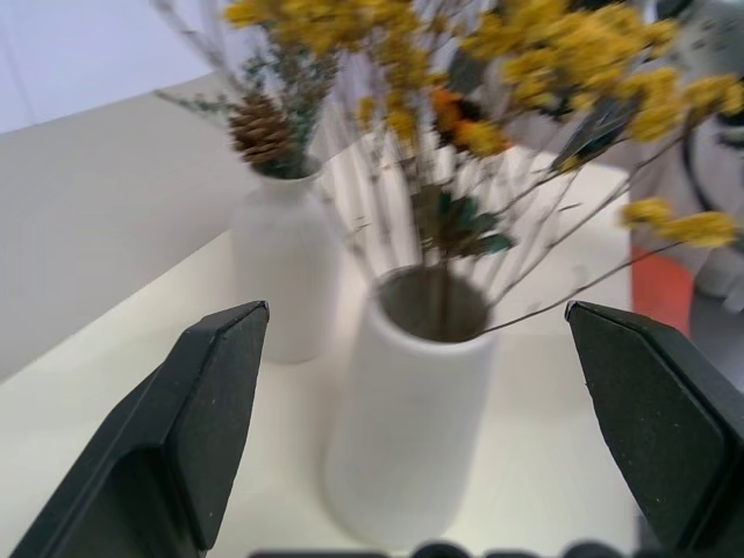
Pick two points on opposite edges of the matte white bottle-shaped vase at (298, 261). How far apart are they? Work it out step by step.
Physical size: about 7.0 cm
Edge pixels: (235, 269), (339, 257)
Size in pixels = sqrt((339 - 235)^2 + (269 - 257)^2) = 105 px
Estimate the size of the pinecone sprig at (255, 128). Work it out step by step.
Physical size: about 3.6 cm
Edge pixels: (237, 105), (277, 156)
Size in pixels = sqrt((277 - 237)^2 + (156 - 105)^2) = 65 px
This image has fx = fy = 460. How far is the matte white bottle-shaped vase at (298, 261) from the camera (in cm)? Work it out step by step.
Depth = focal length * physical size / size in pixels = 460 * 7.0 / 105 = 30.7 cm
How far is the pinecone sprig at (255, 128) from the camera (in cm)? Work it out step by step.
Depth = focal length * physical size / size in pixels = 460 * 3.6 / 65 = 25.5 cm
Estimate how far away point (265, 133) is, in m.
0.260
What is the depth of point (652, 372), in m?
0.074
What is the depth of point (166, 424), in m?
0.060
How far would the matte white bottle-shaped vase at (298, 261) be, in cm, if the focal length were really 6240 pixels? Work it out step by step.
Depth = focal length * physical size / size in pixels = 6240 * 7.0 / 105 = 416.0 cm
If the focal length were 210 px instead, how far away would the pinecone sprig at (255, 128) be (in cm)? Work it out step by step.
Depth = focal length * physical size / size in pixels = 210 * 3.6 / 65 = 11.6 cm
